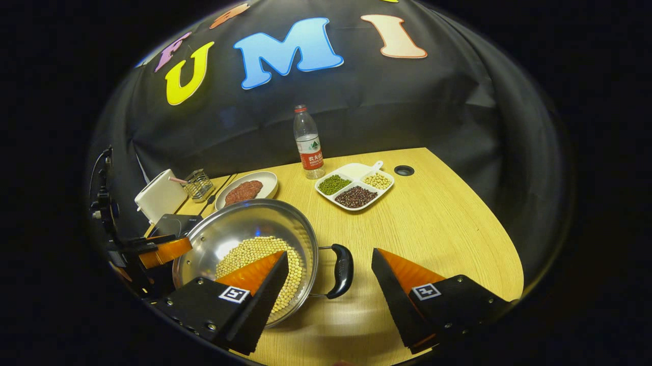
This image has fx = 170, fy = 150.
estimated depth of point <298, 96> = 43.6 cm
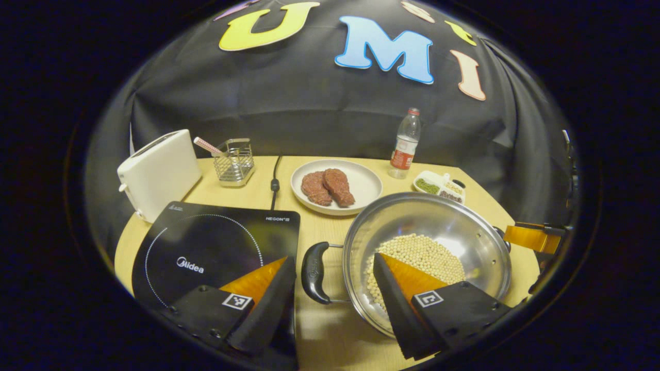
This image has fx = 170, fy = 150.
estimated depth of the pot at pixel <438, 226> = 24.7 cm
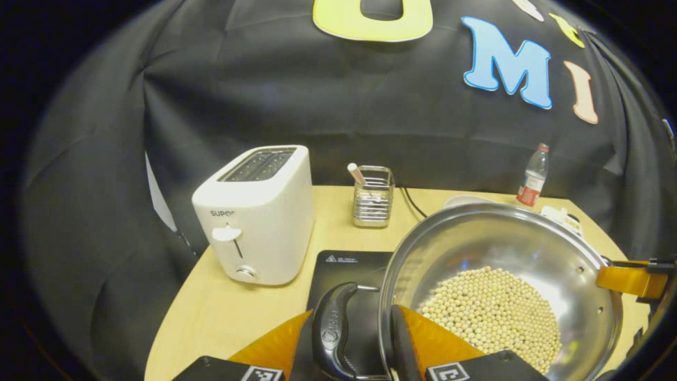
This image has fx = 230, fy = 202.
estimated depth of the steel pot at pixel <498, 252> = 20.9 cm
